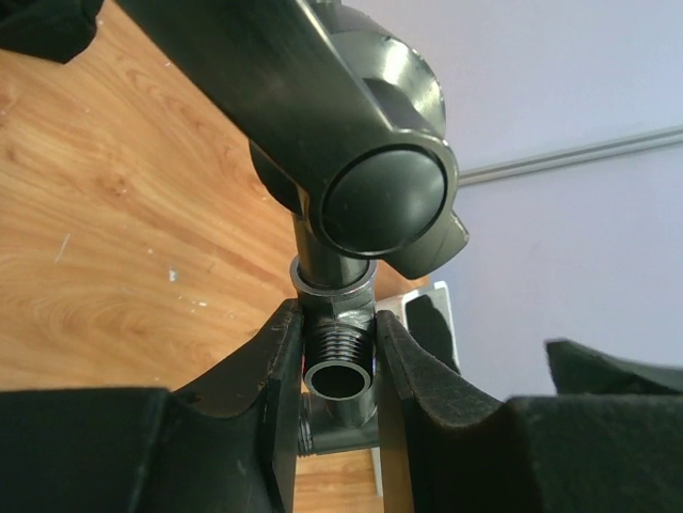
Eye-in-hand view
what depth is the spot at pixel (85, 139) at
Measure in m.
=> Approximately 0.339 metres
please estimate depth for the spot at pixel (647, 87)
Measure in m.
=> Approximately 0.820 metres
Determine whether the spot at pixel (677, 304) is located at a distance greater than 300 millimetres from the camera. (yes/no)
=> Yes
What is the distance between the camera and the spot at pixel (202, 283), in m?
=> Approximately 0.420 metres
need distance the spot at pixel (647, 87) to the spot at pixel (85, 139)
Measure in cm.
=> Approximately 90.9 centimetres
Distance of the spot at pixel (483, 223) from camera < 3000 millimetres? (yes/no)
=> Yes
